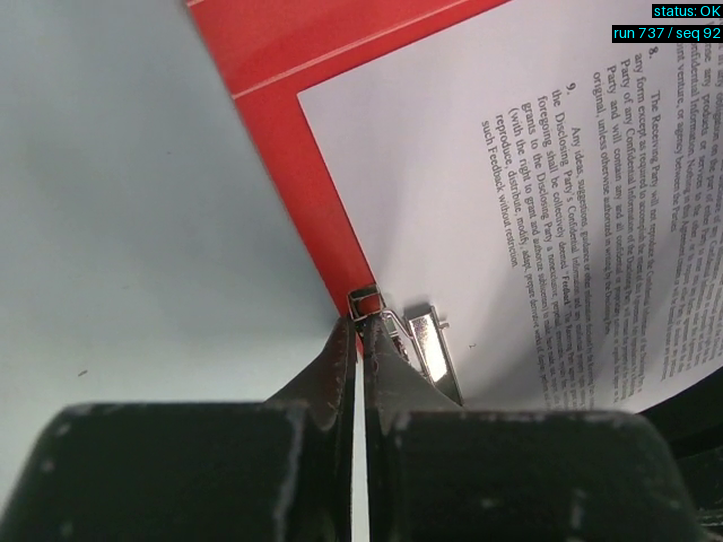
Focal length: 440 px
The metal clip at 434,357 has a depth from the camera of 16.7 centimetres.
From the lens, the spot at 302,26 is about 10.3 centimetres away.
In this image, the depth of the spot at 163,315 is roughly 13.3 centimetres.
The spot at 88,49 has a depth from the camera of 9.5 centimetres.
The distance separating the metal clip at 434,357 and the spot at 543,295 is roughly 4.9 centimetres.
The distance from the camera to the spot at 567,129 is 13.4 centimetres.
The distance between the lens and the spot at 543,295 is 16.9 centimetres.
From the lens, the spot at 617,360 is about 20.4 centimetres away.
